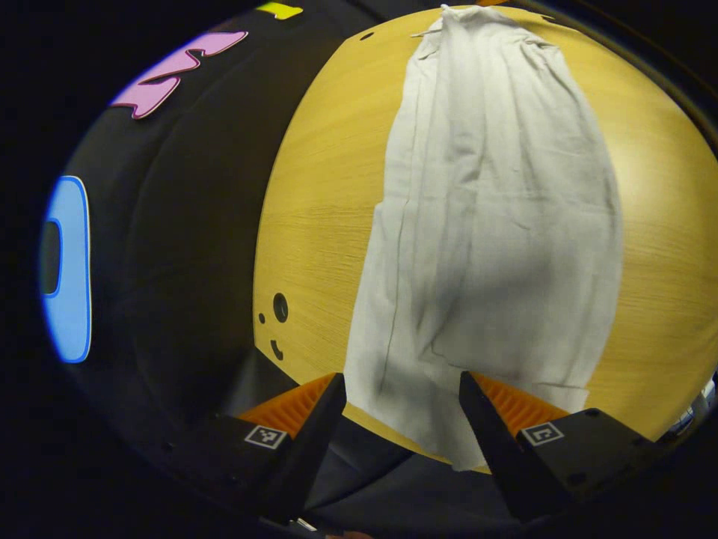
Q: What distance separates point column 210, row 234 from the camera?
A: approx. 38.4 centimeters
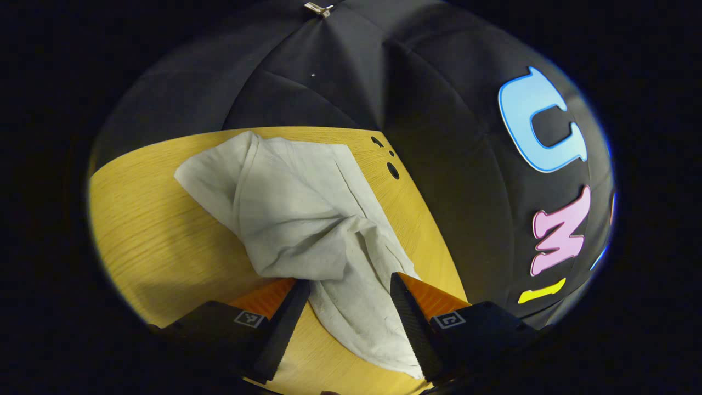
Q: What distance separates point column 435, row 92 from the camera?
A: approx. 34.6 centimeters
